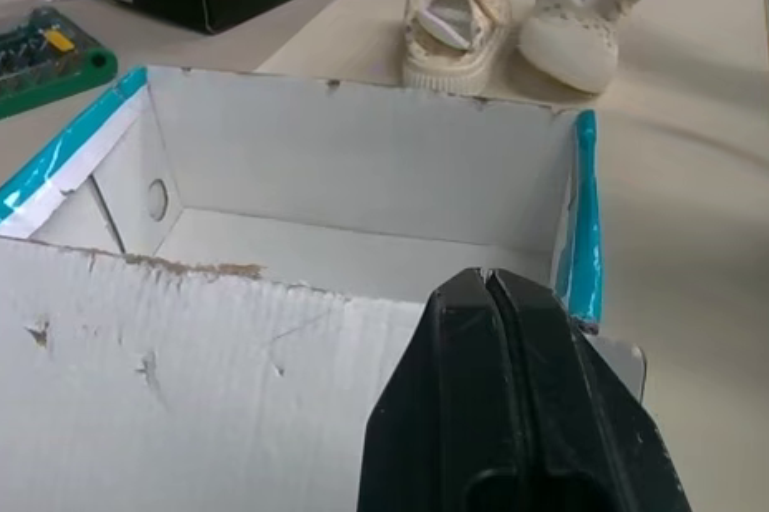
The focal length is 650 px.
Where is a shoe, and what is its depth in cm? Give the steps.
Position in the image: (456, 15)
Edges: (404, 12), (507, 30)
Apparent size = sqrt((507 - 404)^2 + (30 - 12)^2) = 105 px
Real size ≈ 7.9 cm
Depth = focal length * real size / apparent size = 650 * 7.9 / 105 = 48.9 cm
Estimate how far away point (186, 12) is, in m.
0.52
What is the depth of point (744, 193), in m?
0.39
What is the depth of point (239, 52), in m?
0.51
